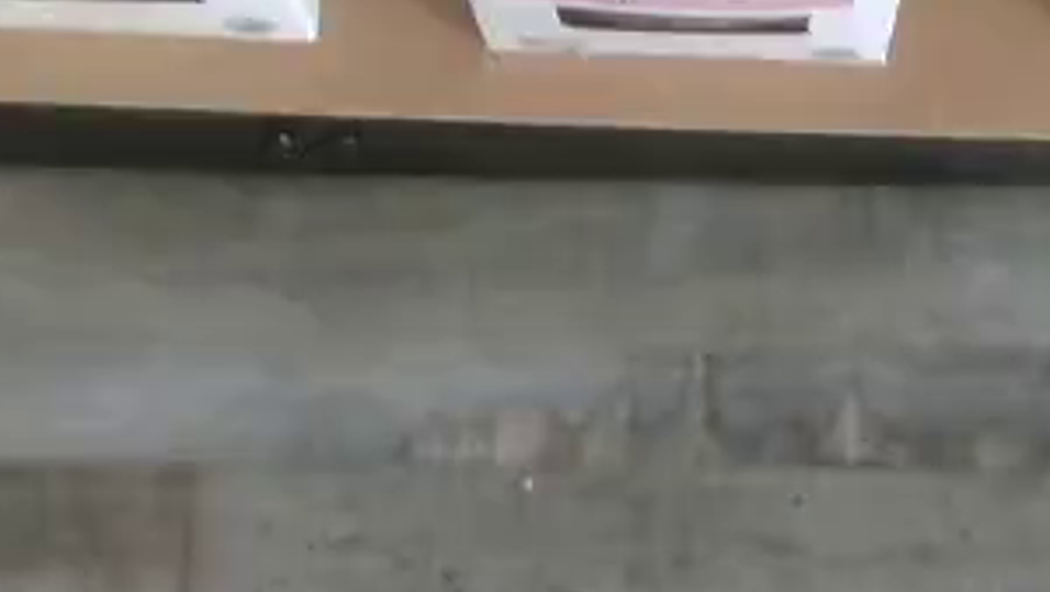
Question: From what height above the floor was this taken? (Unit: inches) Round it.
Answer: 27

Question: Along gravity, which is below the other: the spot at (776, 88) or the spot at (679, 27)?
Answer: spot at (776, 88)

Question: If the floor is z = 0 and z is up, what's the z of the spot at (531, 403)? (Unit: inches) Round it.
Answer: 0

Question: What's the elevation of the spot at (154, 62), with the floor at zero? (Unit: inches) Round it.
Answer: 3

